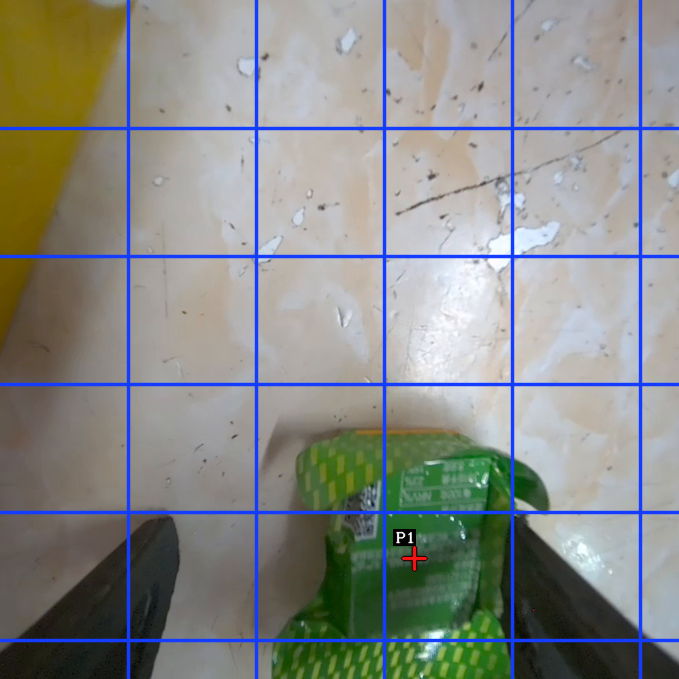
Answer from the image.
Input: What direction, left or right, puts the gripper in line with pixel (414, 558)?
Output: right
